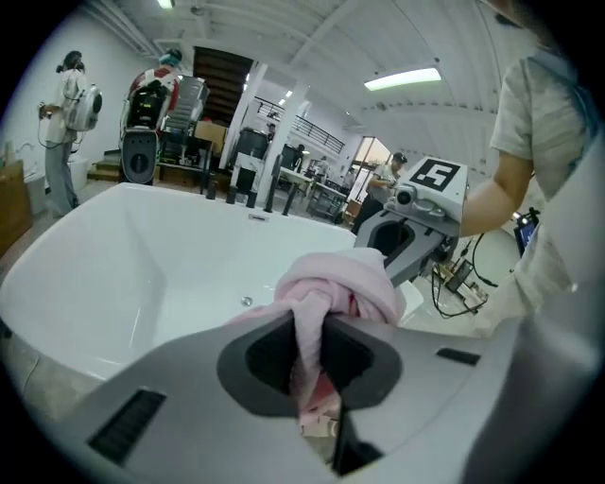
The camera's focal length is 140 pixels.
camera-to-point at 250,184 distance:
2.38 m
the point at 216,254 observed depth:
0.68 m
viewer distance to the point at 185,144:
1.58 m
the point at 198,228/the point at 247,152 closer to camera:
The point at 198,228
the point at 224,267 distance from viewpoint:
0.73 m
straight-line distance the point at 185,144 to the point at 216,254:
2.29 m
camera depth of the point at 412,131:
2.39 m
